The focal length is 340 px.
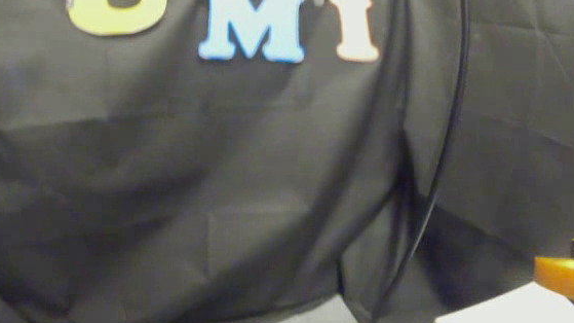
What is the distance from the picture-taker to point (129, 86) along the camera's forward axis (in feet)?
2.565

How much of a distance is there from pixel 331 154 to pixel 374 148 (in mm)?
244

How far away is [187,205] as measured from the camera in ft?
3.086

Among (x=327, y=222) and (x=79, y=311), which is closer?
(x=79, y=311)

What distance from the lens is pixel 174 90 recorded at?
85.3 cm

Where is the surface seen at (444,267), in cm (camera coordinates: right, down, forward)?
(67.8, 46.6, 119.1)

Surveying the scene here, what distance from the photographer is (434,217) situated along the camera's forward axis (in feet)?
3.948

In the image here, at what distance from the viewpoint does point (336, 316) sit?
1263 millimetres

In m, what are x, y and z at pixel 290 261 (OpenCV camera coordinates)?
(0.022, 0.425, 1.186)

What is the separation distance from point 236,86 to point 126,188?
1.526ft

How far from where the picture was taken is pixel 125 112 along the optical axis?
2.587 feet

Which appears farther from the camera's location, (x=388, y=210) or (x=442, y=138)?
(x=388, y=210)

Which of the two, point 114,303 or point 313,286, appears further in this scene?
point 313,286

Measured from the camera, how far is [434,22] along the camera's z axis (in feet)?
3.364

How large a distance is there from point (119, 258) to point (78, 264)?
13.8 centimetres

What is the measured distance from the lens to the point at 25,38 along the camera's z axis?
598 mm

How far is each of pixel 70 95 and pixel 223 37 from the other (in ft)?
1.590

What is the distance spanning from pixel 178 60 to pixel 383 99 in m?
0.789

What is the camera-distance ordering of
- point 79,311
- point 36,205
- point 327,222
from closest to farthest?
1. point 36,205
2. point 79,311
3. point 327,222

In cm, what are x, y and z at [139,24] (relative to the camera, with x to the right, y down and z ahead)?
(-38.4, -44.9, 77.6)

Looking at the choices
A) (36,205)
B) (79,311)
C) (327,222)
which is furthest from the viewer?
(327,222)

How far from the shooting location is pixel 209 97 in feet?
2.995

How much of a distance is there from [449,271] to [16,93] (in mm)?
1631
